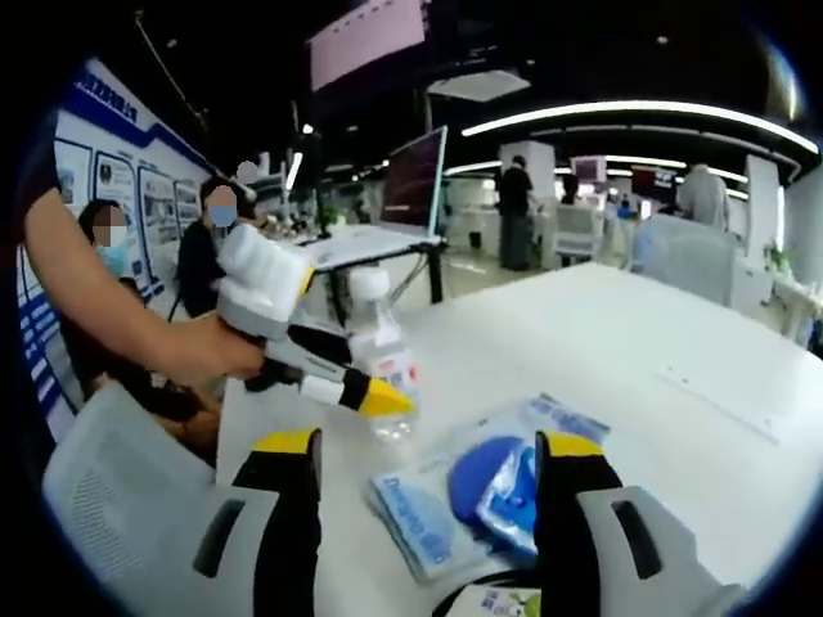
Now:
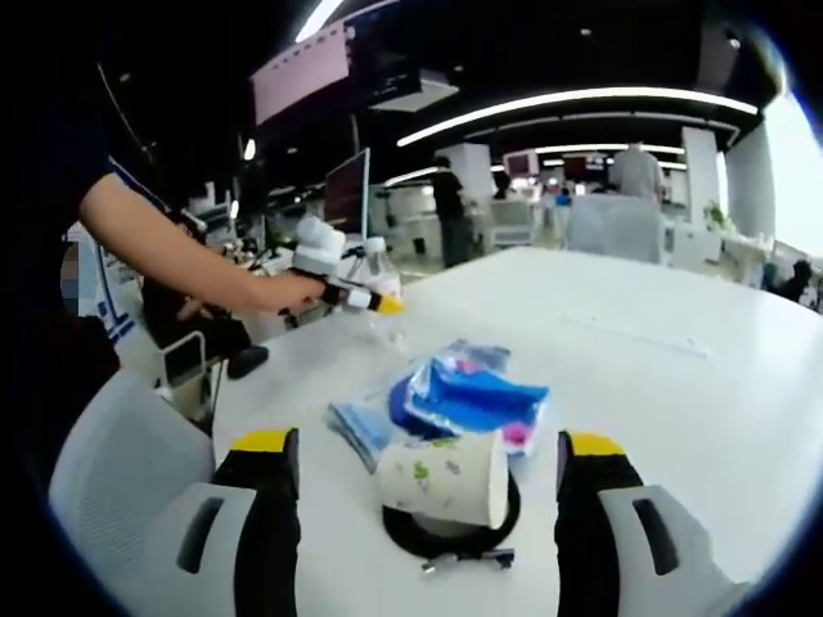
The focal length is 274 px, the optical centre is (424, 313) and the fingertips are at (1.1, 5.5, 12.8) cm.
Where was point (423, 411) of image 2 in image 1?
[501, 522]
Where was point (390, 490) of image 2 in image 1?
out of view
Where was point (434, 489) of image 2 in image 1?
out of view
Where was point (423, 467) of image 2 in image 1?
out of view
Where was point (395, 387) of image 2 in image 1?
[460, 461]
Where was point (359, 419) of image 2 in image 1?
[408, 505]
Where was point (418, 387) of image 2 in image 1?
[501, 486]
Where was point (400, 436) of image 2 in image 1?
[462, 540]
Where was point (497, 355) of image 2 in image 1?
[594, 431]
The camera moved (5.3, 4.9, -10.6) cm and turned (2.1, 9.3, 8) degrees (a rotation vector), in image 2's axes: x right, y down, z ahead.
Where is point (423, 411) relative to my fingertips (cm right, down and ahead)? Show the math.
In image 1: (501, 522)
Lens distortion: too large to triangulate
Estimated depth ≈ 25.5 cm
Right of the camera ≈ -0.1 cm
Down from the camera ≈ 9.7 cm
Offset = (right, down, depth) − fingertips = (-0.1, 9.7, 25.5) − (1.1, 5.5, 12.8) = (-1.2, 4.2, 12.7) cm
Is that point where the fingertips would close? no
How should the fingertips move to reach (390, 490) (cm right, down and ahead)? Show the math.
In image 1: out of view, so can't triangulate
Estimated depth ≈ 15.5 cm
Right of the camera ≈ -2.3 cm
Down from the camera ≈ 12.0 cm
Offset = (right, down, depth) − fingertips = (-2.3, 12.0, 15.5) − (1.1, 5.5, 12.8) = (-3.4, 6.5, 2.7) cm
Is that point where the fingertips would close? no
